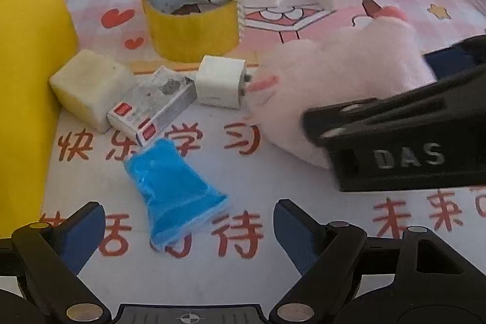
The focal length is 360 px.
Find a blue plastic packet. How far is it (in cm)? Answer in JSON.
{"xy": [180, 201], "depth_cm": 18.4}
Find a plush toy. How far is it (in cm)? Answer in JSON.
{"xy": [376, 60], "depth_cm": 14.9}
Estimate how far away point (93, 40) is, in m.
0.313
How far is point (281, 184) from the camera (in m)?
0.199
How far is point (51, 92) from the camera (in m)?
0.247
